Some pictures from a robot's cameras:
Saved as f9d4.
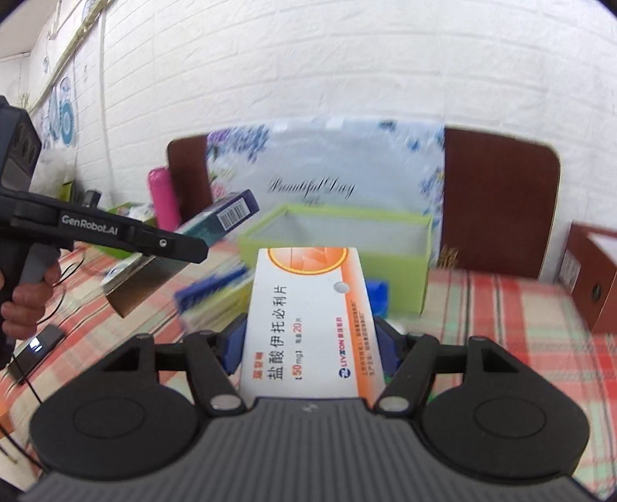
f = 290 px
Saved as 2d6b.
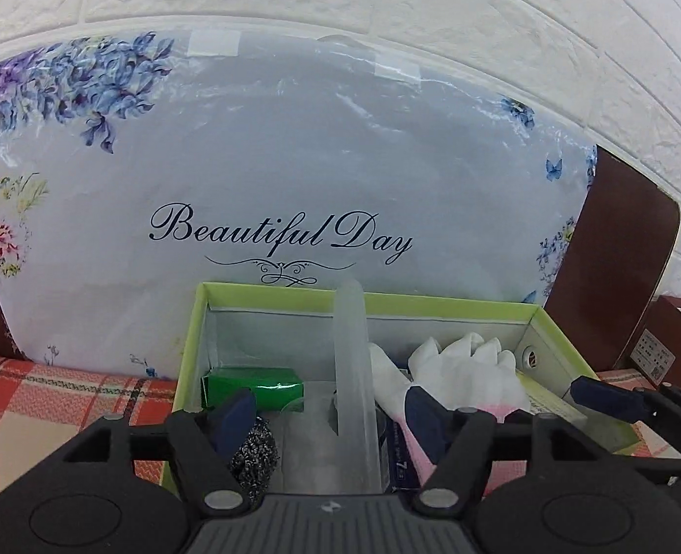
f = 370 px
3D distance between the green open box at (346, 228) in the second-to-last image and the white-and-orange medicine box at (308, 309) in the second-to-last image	39 cm
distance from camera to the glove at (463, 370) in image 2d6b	22 cm
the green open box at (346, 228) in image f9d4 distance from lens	51 cm
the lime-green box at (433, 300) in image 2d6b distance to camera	26 cm
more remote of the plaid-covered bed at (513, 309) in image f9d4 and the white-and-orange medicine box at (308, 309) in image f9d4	the plaid-covered bed
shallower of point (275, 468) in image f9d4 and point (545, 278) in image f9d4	point (275, 468) in image f9d4
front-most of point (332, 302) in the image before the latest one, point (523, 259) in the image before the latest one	point (332, 302) in the image before the latest one
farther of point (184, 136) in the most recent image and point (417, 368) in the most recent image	point (417, 368) in the most recent image
